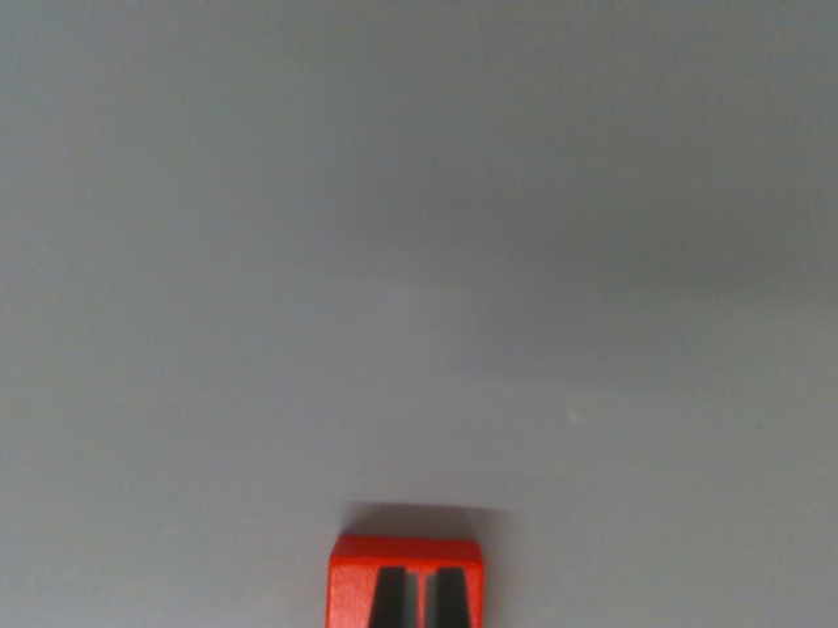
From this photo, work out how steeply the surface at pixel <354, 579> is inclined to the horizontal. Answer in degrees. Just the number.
4

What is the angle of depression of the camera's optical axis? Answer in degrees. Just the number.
89

